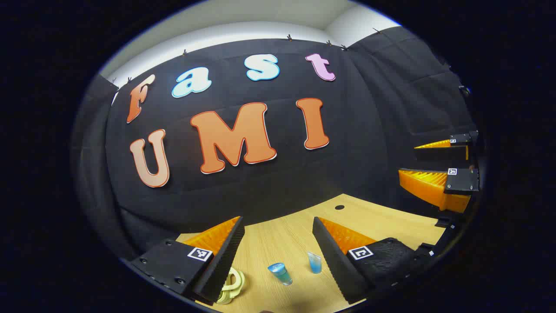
Say the depth of point (218, 75). 62.6 centimetres.
Along the viewing direction, how far away is the wooden table seen at (282, 239)? 57.8 centimetres.
What's the depth of point (337, 216) in this frame? 65.8 centimetres.
